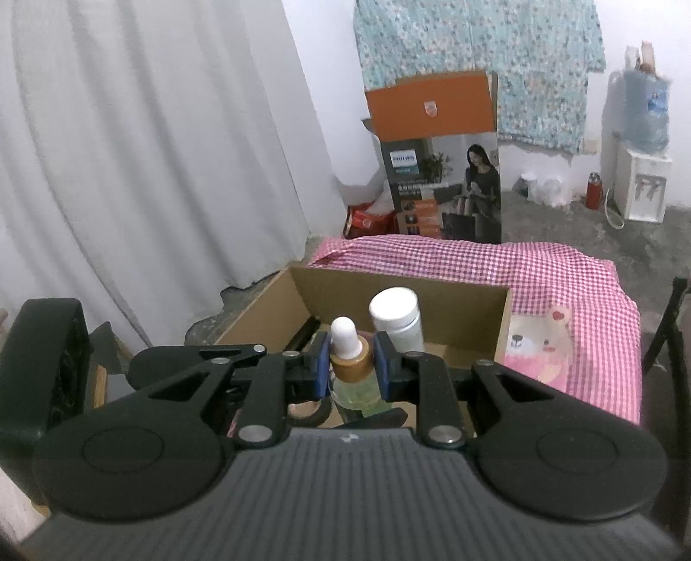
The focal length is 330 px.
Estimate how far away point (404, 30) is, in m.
1.417
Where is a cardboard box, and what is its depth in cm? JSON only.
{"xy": [461, 313], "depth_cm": 37.4}
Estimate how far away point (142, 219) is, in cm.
109.4
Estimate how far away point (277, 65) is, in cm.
130.0
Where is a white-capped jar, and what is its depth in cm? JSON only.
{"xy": [394, 322], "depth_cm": 34.7}
